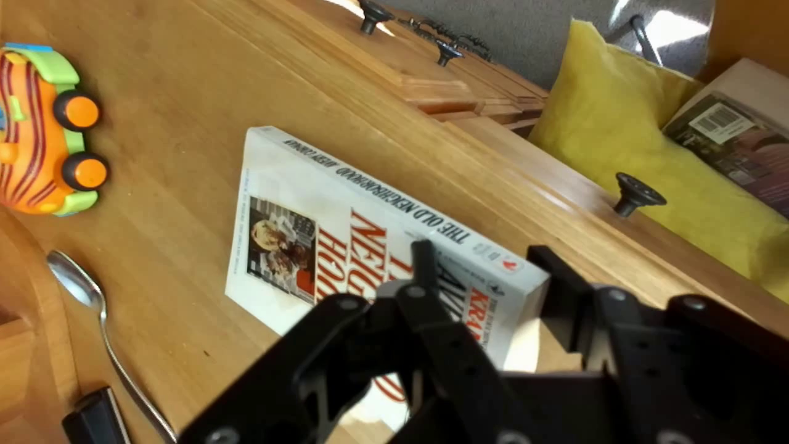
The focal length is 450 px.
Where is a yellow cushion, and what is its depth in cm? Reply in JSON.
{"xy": [647, 148], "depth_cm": 40.5}
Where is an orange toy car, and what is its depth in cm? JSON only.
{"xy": [43, 135], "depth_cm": 31.3}
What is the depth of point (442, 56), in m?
0.473
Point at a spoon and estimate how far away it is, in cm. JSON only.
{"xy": [76, 280], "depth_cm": 38.1}
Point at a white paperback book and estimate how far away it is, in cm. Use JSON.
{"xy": [336, 206], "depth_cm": 19.3}
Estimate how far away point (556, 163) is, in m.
0.300
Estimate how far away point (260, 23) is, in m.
0.252
